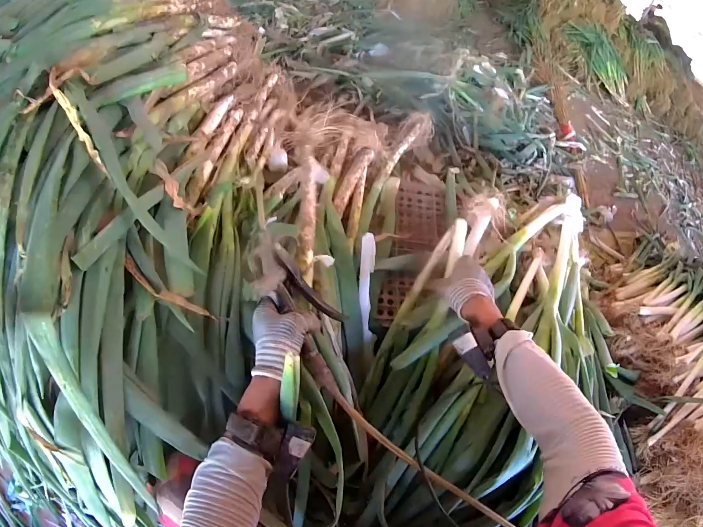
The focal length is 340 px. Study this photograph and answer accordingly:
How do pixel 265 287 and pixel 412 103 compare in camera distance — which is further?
pixel 412 103

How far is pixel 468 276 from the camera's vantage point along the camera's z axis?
49.4cm

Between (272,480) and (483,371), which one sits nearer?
(272,480)

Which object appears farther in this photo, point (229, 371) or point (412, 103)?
point (412, 103)

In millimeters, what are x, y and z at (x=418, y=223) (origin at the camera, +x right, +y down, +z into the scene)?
(143, -87, 720)

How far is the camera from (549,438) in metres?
0.284

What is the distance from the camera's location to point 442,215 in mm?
737

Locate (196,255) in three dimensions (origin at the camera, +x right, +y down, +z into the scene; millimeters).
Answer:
(-217, -9, 439)

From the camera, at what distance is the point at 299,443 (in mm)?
331

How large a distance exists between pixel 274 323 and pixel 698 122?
3968 millimetres

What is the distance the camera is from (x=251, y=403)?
1.060 feet

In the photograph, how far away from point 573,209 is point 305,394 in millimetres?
748

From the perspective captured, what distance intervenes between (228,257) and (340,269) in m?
0.191

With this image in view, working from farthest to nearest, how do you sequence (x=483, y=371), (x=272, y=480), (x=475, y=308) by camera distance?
(x=475, y=308)
(x=483, y=371)
(x=272, y=480)

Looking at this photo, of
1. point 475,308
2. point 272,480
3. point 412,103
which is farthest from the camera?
point 412,103

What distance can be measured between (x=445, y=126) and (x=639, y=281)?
0.973 meters

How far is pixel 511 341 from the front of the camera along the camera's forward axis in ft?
1.223

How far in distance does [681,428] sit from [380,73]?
164.5 centimetres

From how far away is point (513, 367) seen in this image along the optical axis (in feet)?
1.195

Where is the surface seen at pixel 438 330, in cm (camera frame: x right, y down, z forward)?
(13.7, 10.8, 52.4)

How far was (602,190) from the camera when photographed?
1.317 metres

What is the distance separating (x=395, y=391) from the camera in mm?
526

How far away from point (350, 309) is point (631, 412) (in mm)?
754
